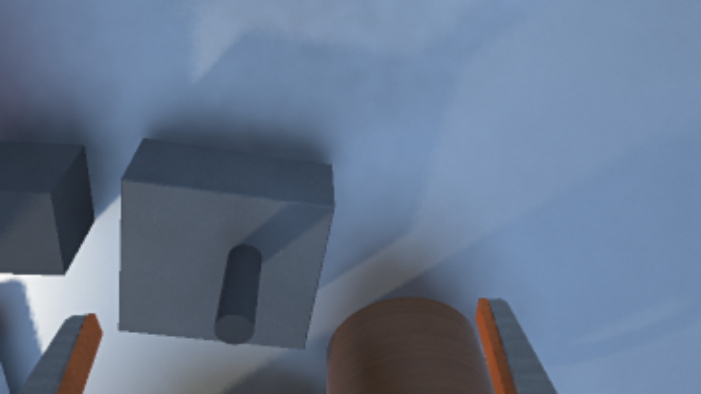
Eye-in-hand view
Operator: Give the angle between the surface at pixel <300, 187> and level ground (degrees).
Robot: 90°
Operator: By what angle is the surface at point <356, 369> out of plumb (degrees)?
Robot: 0°
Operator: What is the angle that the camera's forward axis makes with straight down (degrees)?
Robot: 32°
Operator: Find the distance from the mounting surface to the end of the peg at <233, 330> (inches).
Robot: 1.3 inches
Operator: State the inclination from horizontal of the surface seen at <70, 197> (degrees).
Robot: 90°
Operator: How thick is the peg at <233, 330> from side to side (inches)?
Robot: 0.5 inches
